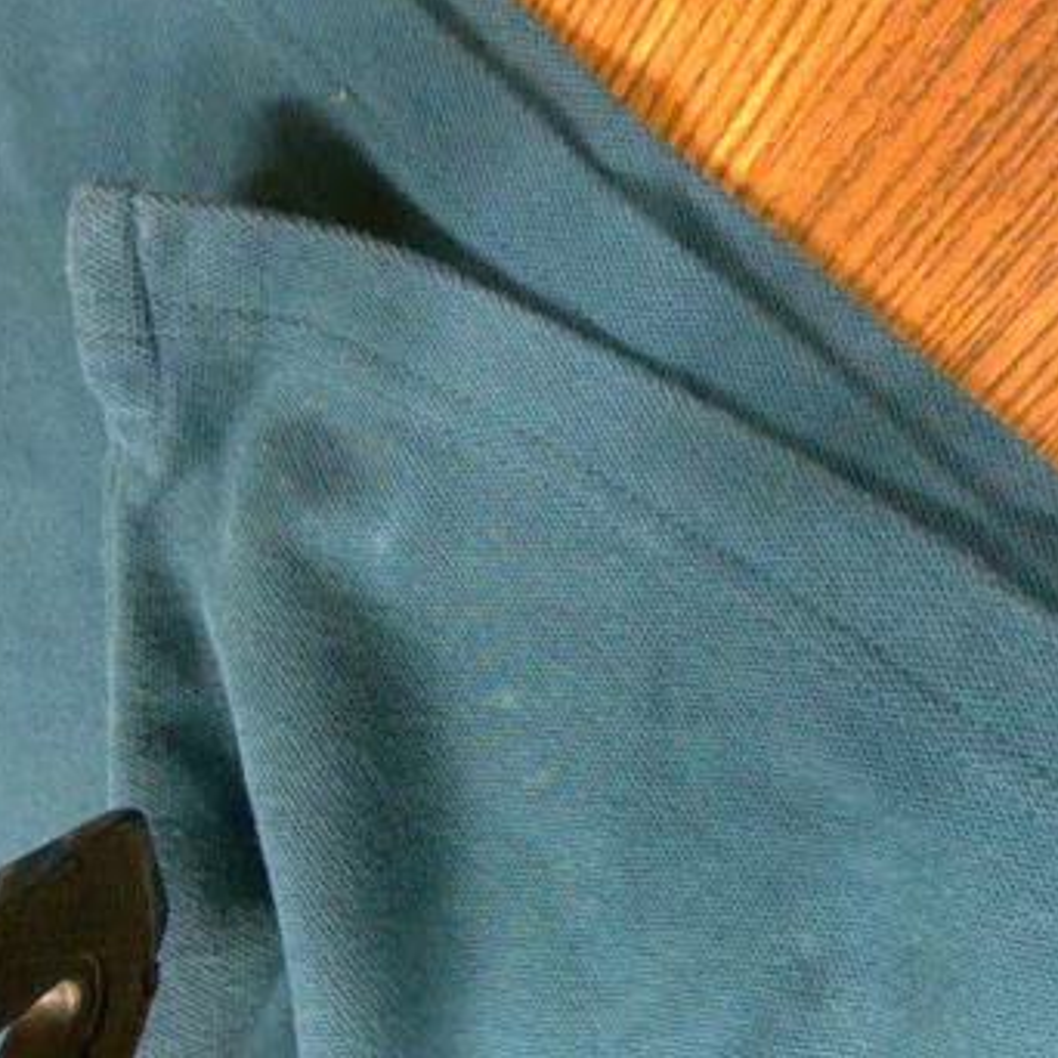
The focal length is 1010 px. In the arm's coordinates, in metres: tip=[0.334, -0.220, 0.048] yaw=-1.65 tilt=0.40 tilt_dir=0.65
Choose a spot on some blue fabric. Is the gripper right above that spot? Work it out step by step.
Blue fabric: pixel (657, 697)
Spot straight below the gripper: (770, 685)
Error right in the picture ≈ -0.018 m
Error up in the picture ≈ -0.003 m
Picture right, in the arm's axes = (cos(yaw), sin(yaw)) = (cos(-1.65), sin(-1.65)) = (-0.079, -0.997)
Picture up, in the arm's axes = (-sin(yaw), cos(yaw)) = (0.997, -0.079)
Move = error right × picture right + error up × picture up = -0.018 × (-0.079, -0.997) + (-0.003) × (0.997, -0.079) = (-0.002, 0.018) m
New position = tip + move = (0.334, -0.220) + (-0.002, 0.018) = (0.332, -0.202) m
Distance to move = √((-0.002)² + 0.018²) = 0.018 m
Lined up (within 0.02 m)? 0.018 < 0.02, so yes
